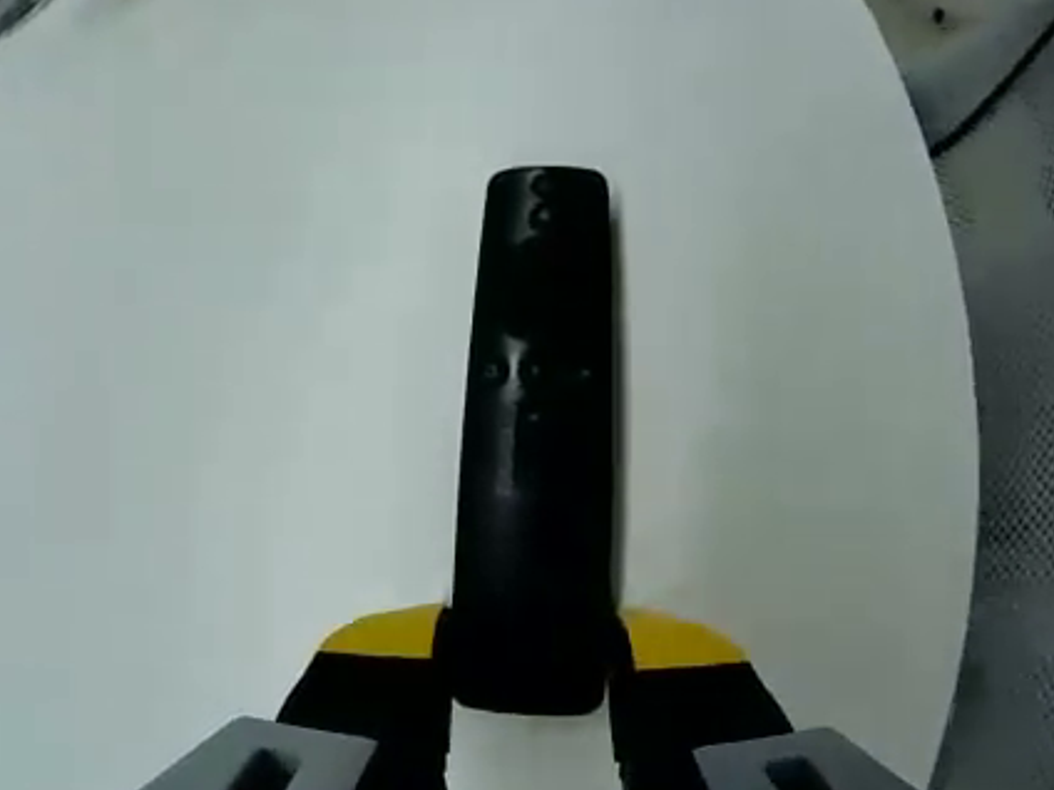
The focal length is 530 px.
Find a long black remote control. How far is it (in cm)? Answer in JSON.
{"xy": [530, 617], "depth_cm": 10.8}
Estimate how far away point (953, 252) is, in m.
0.159
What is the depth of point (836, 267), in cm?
15.9
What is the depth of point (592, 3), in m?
0.214
